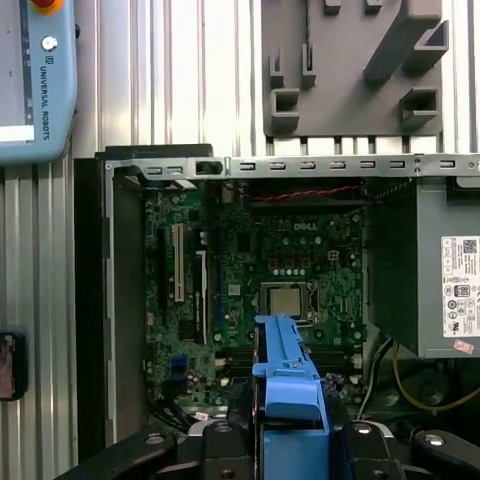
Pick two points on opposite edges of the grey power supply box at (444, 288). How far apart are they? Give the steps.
Physical size ≈ 13.7 cm
Endpoints: (443, 179), (446, 357)
Size in the image = √((446 - 443)² + (357 - 179)²) = 178 px
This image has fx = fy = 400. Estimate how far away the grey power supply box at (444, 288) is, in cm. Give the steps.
Depth = focal length · physical size / size in the image = 400 · 13.7 / 178 = 30.8 cm
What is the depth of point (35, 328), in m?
0.46
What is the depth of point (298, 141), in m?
0.46
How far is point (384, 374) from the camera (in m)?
0.45
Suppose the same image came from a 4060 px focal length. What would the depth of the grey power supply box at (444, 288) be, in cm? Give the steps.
Depth = focal length · physical size / size in the image = 4060 · 13.7 / 178 = 312.5 cm
